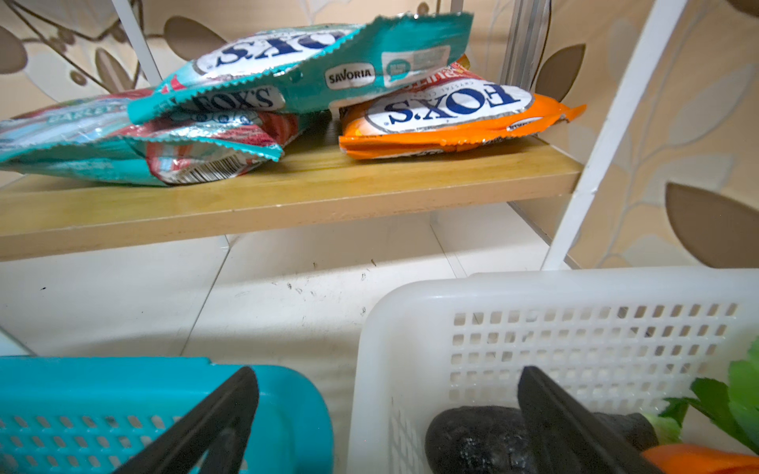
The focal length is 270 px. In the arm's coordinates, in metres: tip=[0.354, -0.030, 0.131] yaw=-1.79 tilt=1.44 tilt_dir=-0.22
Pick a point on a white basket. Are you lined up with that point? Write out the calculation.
White basket: pixel (575, 295)
Where the gripper would land if it went straight down: (386, 412)
Error right in the image ≈ 0.107 m
Error up in the image ≈ 0.053 m
Image right, in the arm's axes = (cos(yaw), sin(yaw)) = (cos(-1.79), sin(-1.79)) = (-0.217, -0.976)
Image up, in the arm's axes = (-sin(yaw), cos(yaw)) = (0.976, -0.217)
Move = error right * image right + error up * image up = 0.107 * (-0.217, -0.976) + 0.053 * (0.976, -0.217) = (0.029, -0.116) m
Target = tip + move = (0.354, -0.030) + (0.029, -0.116) = (0.383, -0.146) m
Distance to move = sqrt(0.029^2 + (-0.116)^2) = 0.120 m
Lined up (within 0.02 m)? 0.120 >= 0.02, so no
